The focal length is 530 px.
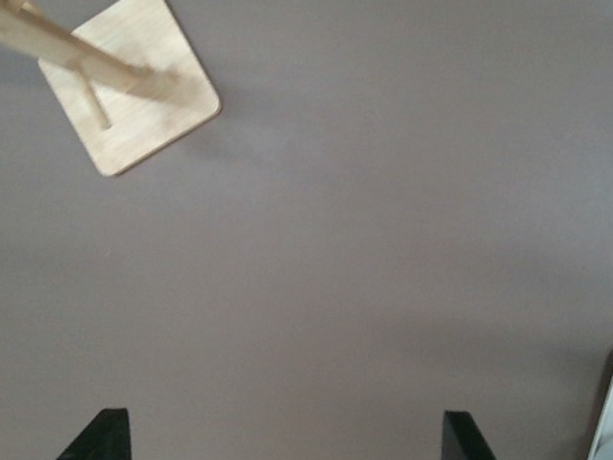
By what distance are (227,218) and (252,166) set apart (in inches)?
2.59

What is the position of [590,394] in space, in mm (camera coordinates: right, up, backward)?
(318, -185, -579)

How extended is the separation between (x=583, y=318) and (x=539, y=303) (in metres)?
0.051

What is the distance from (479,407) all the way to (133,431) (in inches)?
16.19

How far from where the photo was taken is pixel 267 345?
61.5cm

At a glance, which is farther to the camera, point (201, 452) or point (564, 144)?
point (201, 452)

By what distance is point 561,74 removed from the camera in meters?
0.561

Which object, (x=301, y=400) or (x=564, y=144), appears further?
(x=301, y=400)

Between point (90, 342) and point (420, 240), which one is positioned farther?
point (90, 342)

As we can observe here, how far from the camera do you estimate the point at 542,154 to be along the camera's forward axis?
0.569m

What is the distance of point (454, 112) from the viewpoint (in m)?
0.577

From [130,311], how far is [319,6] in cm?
41.1

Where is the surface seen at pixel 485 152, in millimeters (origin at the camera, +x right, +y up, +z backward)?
(195, 84, -576)

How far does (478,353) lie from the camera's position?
0.589 metres

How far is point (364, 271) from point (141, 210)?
10.55 inches

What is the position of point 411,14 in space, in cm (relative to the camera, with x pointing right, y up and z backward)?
(11.4, 23.4, -57.5)

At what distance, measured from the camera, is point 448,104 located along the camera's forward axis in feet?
1.893

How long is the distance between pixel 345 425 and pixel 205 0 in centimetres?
50.9

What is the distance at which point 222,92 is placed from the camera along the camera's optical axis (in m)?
0.603

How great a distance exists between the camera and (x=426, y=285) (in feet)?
1.941

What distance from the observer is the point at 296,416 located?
2.023ft
